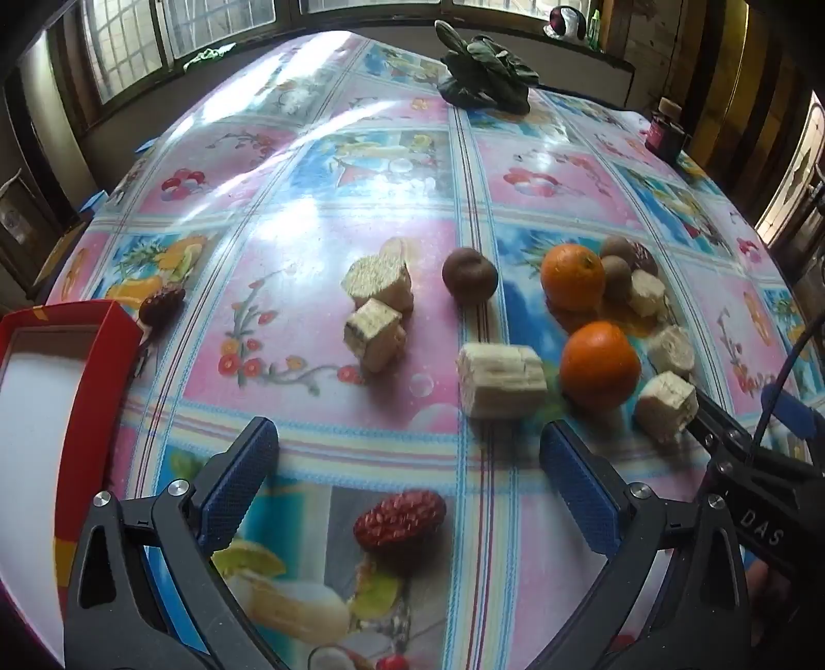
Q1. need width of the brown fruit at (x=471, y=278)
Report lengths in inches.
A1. 1.0

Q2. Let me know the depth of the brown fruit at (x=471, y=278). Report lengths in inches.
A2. 5.1

